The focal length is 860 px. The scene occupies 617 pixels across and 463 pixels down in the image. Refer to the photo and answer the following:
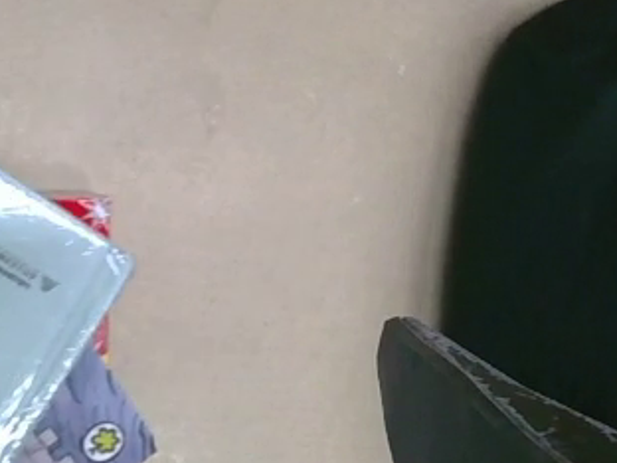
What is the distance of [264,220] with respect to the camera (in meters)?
0.328

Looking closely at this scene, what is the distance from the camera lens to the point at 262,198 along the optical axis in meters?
0.327

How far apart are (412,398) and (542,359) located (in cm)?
21.9

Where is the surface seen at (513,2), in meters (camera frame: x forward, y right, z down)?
(0.387, 0.089, -0.102)

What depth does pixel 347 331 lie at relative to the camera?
0.357m

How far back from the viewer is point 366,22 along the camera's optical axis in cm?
34.5

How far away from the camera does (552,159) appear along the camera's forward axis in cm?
33.4

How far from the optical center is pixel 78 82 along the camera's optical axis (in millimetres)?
280

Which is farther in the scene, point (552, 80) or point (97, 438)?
point (552, 80)

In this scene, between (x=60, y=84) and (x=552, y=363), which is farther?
(x=552, y=363)

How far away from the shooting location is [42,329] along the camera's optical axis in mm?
236

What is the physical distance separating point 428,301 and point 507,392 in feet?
0.890

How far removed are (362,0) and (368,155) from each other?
0.062 m

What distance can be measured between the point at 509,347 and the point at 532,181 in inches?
2.54

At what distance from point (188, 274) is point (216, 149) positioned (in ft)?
0.155

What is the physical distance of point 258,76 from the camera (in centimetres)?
31.9

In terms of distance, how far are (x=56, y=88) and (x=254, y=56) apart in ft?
0.256

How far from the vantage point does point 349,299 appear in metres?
0.356

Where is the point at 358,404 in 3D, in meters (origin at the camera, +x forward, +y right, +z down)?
(0.365, 0.019, 0.071)

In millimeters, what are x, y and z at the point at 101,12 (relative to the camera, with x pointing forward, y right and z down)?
(282, -71, -75)
